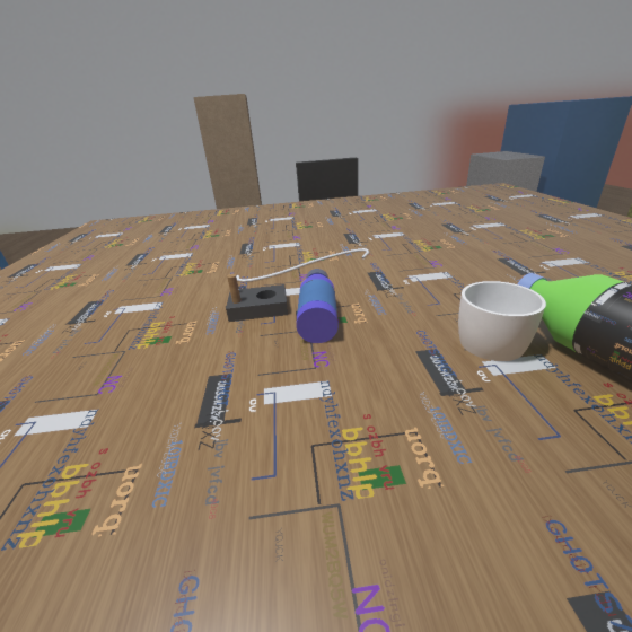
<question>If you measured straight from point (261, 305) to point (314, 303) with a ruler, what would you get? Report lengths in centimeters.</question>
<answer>8.4 cm</answer>
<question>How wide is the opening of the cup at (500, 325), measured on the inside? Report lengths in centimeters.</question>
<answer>6.3 cm</answer>
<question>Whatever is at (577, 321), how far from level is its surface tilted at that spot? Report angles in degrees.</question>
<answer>78°</answer>
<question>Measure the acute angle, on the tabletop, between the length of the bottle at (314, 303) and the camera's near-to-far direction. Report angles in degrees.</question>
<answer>2°</answer>
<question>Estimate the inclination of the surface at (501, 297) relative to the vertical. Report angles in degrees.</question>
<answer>2°</answer>
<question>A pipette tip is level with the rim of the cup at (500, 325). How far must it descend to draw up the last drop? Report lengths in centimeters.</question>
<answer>4.4 cm</answer>
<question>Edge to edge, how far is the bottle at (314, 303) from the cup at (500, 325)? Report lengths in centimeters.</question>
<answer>11.6 cm</answer>
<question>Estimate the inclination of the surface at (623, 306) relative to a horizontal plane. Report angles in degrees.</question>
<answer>36°</answer>
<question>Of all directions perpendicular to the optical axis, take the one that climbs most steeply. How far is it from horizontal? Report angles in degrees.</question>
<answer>60°</answer>
